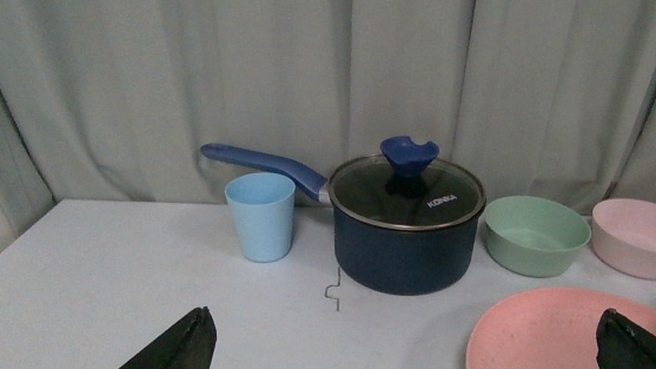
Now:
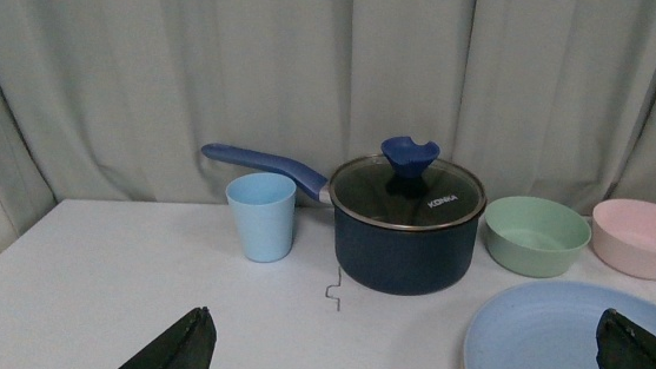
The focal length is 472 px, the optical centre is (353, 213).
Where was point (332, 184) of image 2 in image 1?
[331, 184]
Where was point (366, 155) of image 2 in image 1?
[365, 154]
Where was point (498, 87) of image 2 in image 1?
[498, 87]
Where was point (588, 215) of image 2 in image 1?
[587, 214]
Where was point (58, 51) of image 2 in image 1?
[56, 51]
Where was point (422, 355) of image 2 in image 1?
[421, 355]
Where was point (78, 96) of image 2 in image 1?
[77, 96]
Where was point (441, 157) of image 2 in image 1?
[440, 157]
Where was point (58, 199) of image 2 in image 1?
[57, 200]
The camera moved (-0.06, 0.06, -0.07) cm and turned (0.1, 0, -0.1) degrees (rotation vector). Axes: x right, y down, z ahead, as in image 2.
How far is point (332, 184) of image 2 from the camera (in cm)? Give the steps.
Same point in image 1: (331, 184)
Lens distortion: small
Corrected for the turn = (331, 184) rotated by (-0.1, 0, 0.1) degrees = (331, 185)
Shift in x = 331 - 332 = -1 px, too small to triangulate
Estimated depth ≈ 51.7 cm
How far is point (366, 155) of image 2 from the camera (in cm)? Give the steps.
Same point in image 1: (365, 154)
Lens distortion: small
Corrected for the turn = (365, 154) rotated by (-0.1, 0, 0.1) degrees = (365, 155)
Shift in x = 365 - 366 = -1 px, too small to triangulate
Estimated depth ≈ 58.0 cm
